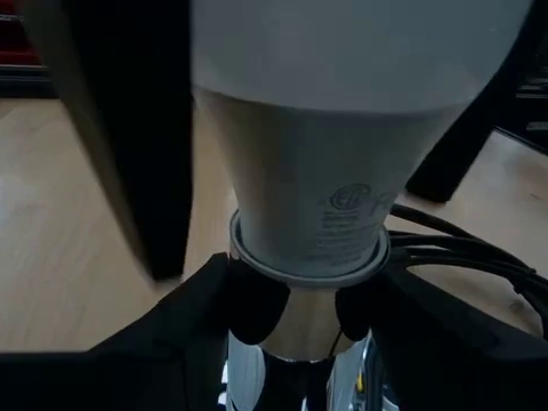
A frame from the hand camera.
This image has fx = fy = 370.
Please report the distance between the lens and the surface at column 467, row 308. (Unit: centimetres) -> 7.3 centimetres
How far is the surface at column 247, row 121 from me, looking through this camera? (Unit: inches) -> 2.4 inches
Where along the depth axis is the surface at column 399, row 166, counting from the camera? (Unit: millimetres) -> 67 millimetres
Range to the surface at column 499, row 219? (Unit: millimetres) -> 278 millimetres
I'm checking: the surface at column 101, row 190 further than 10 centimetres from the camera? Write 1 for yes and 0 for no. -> 1
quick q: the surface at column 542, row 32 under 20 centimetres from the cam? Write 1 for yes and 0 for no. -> 1
